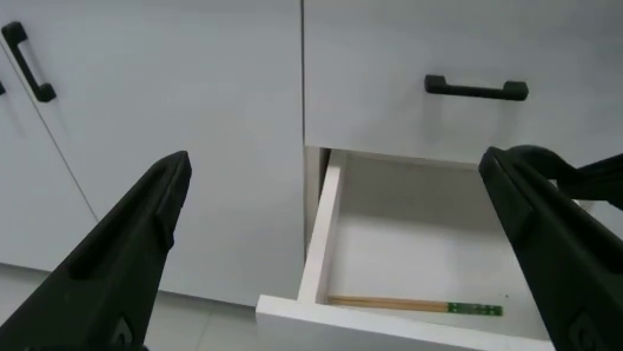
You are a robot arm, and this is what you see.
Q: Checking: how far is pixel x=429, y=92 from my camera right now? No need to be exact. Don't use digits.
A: sixteen inches
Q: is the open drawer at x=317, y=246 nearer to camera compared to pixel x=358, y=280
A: yes
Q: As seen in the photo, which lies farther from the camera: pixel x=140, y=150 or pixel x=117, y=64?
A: pixel x=140, y=150
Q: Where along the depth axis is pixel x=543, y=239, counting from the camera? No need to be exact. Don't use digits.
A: four inches
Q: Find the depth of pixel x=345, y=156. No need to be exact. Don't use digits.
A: twenty-one inches
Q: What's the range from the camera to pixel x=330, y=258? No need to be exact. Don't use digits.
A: twenty inches
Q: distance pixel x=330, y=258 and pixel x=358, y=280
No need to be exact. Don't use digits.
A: three inches
